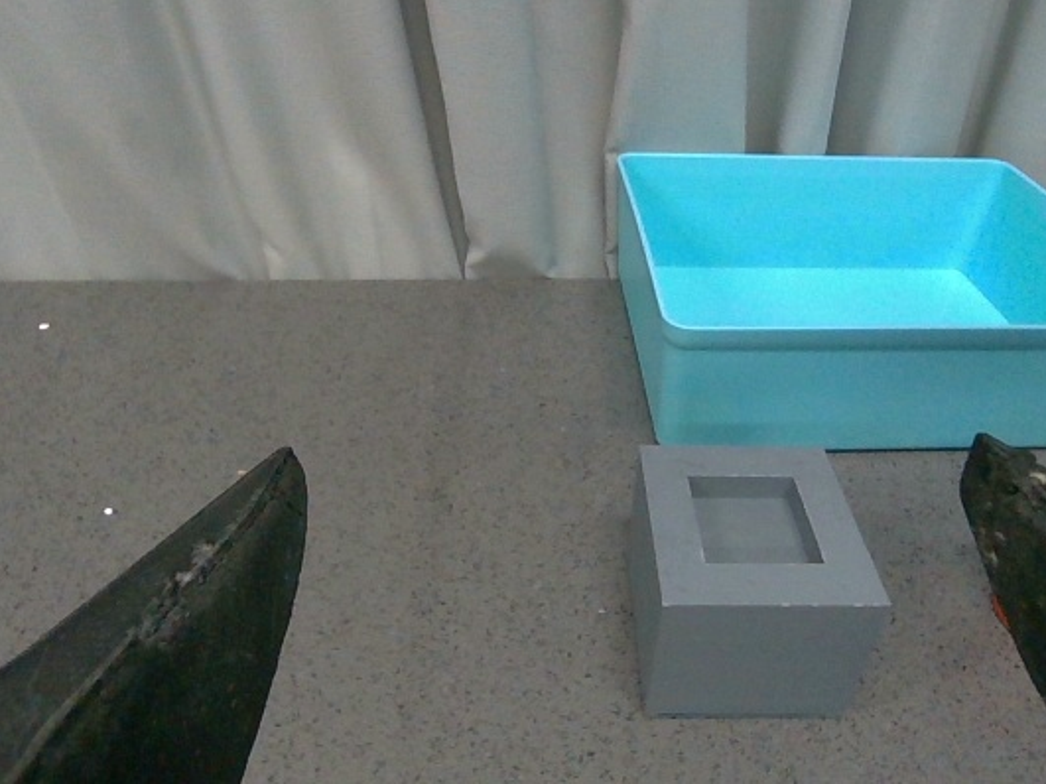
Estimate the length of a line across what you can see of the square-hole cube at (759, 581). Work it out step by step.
Actual size ≈ 11.7 cm
Opposite edges: (759, 450), (759, 716)
Size in the image = 716 − 450 = 266 px
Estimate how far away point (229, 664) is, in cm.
7.8
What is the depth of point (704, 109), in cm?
59.4
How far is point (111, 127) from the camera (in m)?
0.560
